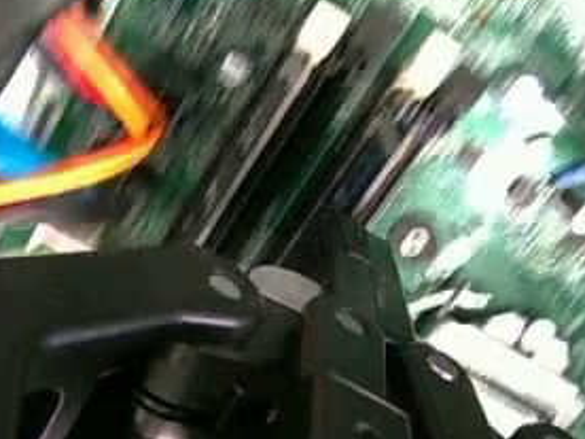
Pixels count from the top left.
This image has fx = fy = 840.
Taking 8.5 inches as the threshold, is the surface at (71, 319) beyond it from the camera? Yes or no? no
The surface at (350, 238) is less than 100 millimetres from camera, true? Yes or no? no
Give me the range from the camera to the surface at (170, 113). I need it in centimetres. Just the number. 18.0
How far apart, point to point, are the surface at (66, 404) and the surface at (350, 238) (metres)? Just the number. 0.075
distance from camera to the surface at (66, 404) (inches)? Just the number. 3.9
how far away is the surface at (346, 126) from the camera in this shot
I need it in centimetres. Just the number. 17.9
